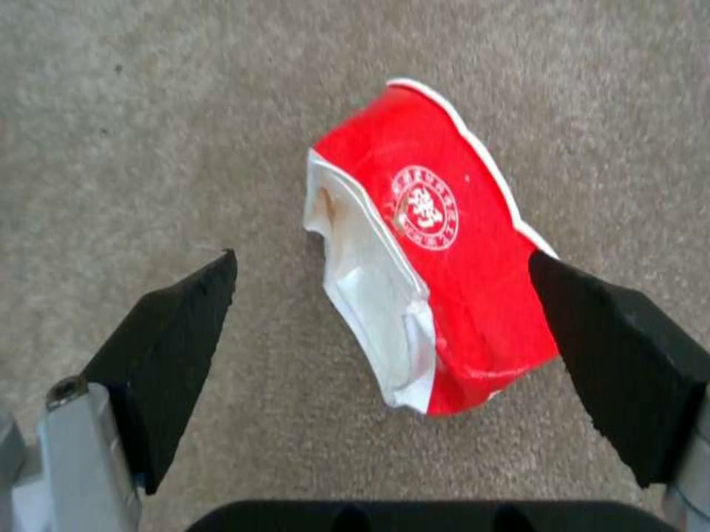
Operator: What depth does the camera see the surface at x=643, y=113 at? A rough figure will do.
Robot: 0.24 meters
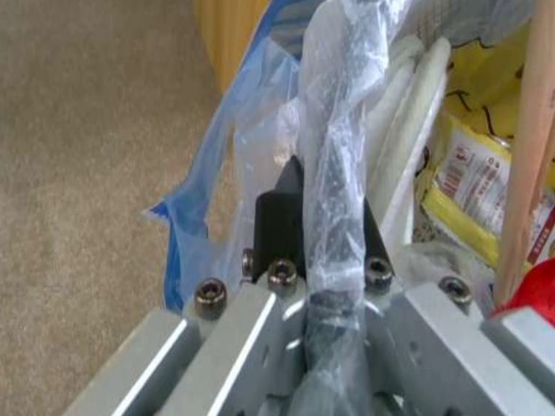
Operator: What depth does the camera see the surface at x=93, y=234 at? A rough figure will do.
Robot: 0.53 meters
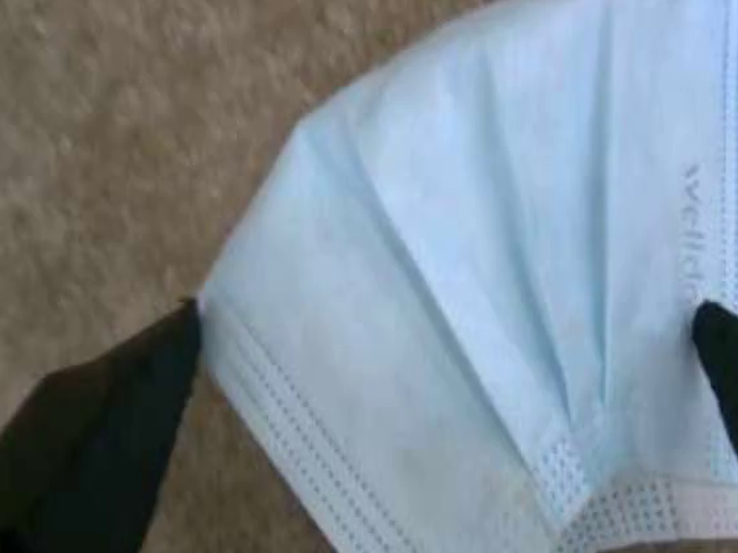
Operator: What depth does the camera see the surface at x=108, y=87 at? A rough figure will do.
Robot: 0.17 meters
